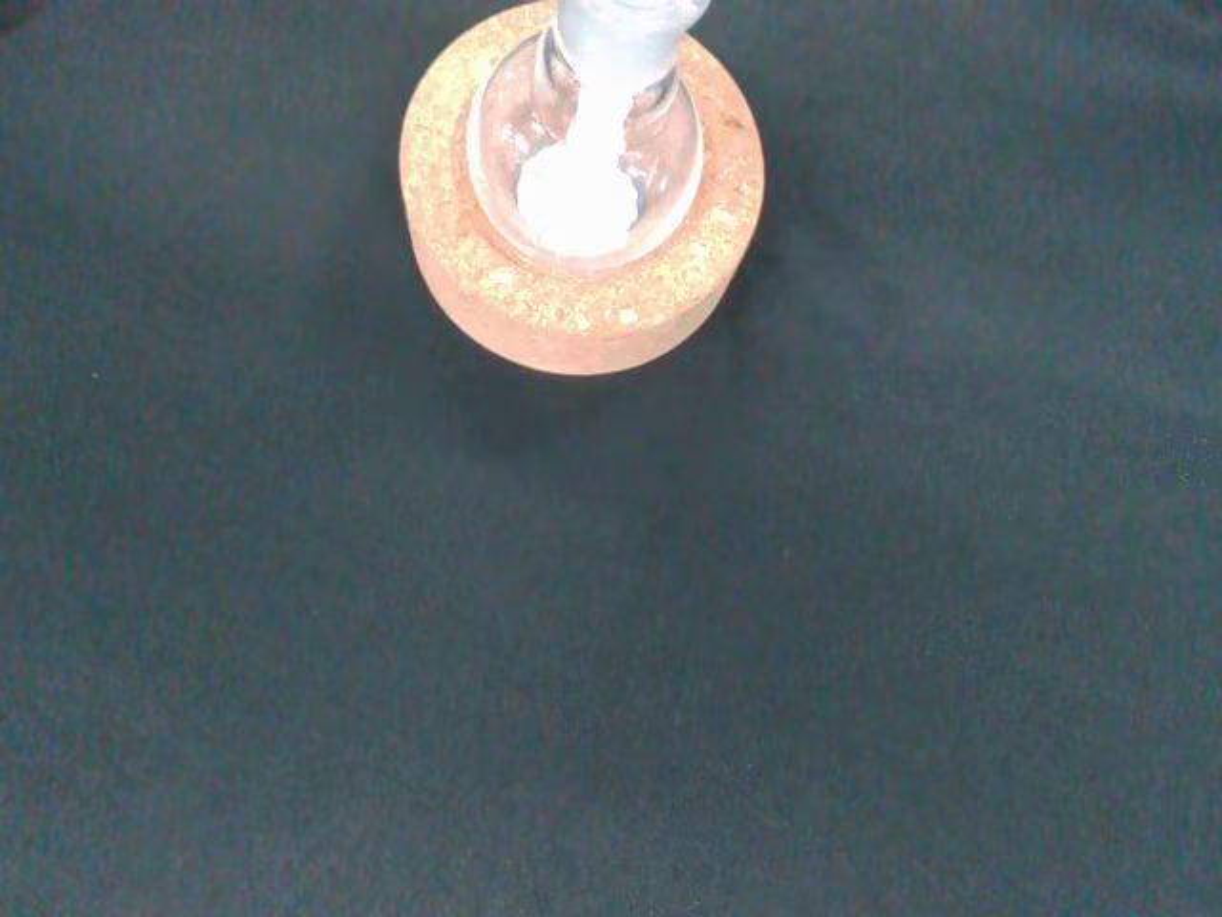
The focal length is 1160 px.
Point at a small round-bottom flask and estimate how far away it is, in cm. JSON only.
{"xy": [583, 128], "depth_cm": 22.4}
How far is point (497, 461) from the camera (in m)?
0.263
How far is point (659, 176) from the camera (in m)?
0.240
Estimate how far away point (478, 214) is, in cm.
24.3
